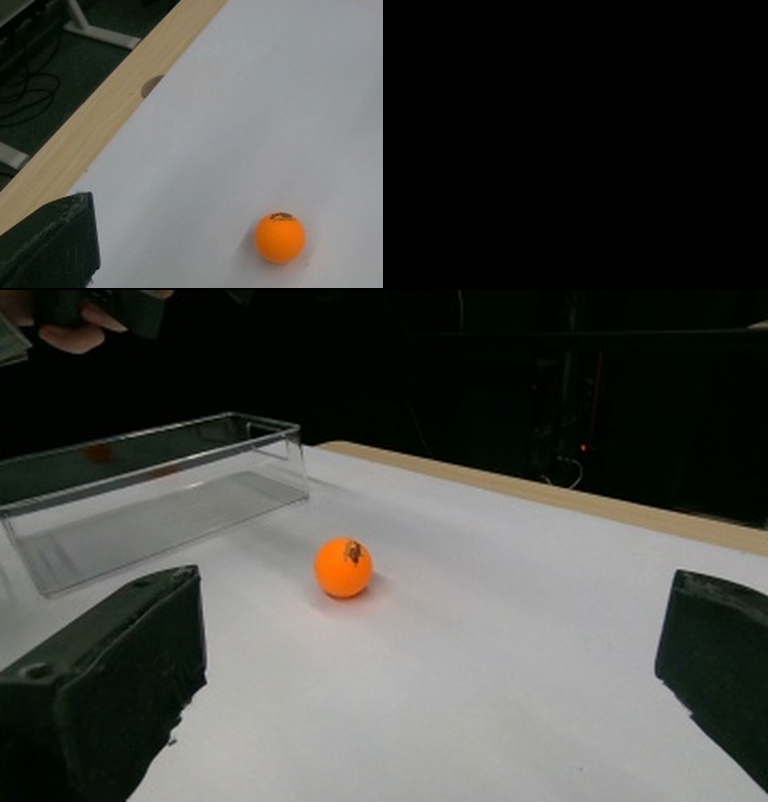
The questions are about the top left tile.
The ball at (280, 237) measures 4.0 centimetres across.
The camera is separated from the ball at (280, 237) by 25.3 centimetres.
